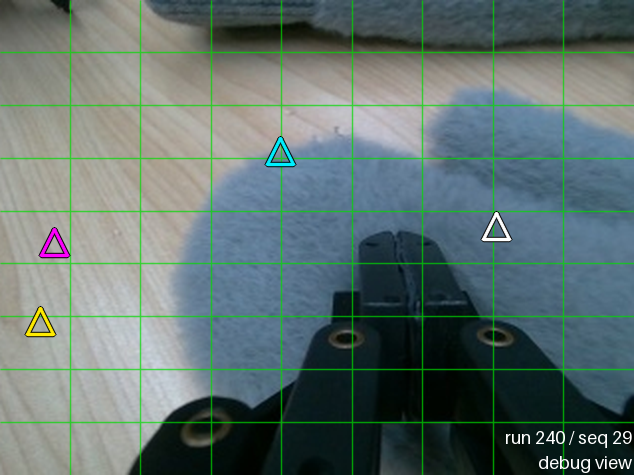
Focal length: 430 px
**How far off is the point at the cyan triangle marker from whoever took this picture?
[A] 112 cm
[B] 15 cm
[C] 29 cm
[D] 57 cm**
B

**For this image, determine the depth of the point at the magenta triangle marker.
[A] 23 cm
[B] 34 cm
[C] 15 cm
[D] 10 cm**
C

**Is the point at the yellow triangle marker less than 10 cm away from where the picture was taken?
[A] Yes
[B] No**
B

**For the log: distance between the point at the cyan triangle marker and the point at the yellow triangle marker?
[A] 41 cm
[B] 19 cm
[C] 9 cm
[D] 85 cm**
C

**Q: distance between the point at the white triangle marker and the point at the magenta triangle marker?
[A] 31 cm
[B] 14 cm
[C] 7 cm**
B

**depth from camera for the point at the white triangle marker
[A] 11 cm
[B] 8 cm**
A

